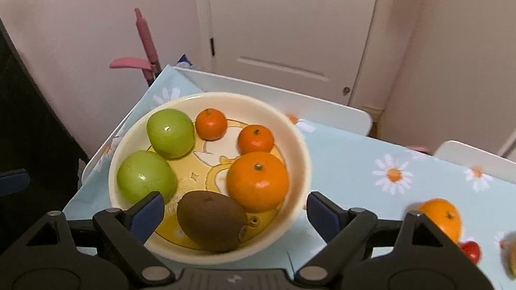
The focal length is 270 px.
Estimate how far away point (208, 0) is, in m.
1.172
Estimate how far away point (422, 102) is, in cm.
72.9
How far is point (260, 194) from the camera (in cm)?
22.1
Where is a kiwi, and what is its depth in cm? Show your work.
Pixel: (212, 221)
Edge pixels: (176, 213), (244, 230)
Apparent size = √((244 - 176)² + (230 - 213)²) = 70 px
Physical size ≈ 5.8 cm
Depth = focal length · physical size / apparent size = 270 · 5.8 / 70 = 22.4 cm
